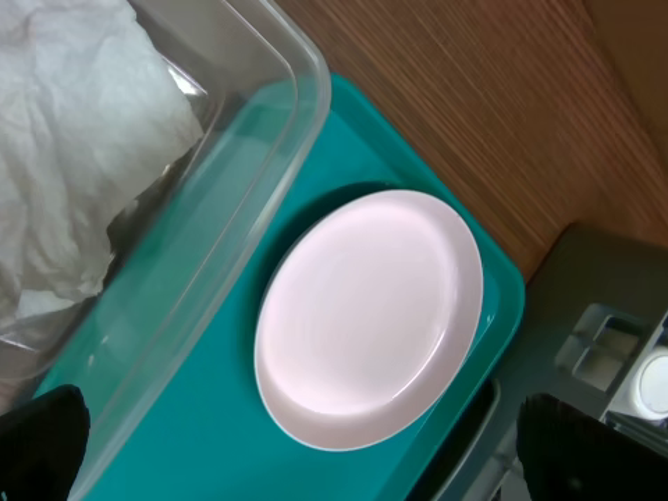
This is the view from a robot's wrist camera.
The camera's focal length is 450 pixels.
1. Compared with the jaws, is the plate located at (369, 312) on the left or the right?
right
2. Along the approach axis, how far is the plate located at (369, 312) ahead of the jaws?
19.8 centimetres
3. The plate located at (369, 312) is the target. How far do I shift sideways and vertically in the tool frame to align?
4.6 centimetres right and 10.8 centimetres down
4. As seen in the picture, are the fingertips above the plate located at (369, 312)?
no
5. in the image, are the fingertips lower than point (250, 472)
no
